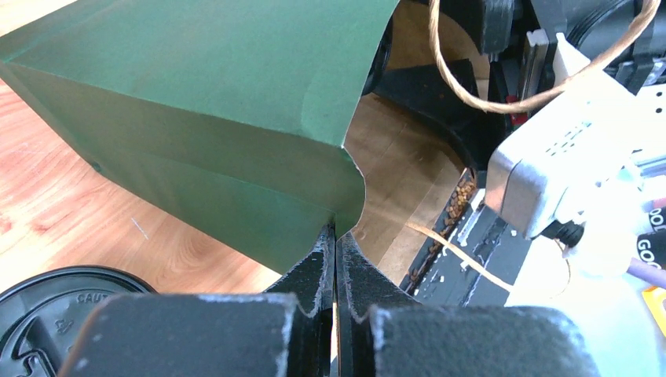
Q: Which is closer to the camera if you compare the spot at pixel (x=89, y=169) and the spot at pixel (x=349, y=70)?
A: The spot at pixel (x=349, y=70)
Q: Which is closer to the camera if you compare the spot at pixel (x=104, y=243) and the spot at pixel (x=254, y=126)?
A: The spot at pixel (x=254, y=126)
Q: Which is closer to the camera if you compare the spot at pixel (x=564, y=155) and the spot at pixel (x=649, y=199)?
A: The spot at pixel (x=564, y=155)
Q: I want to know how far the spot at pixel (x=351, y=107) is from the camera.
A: 114 mm
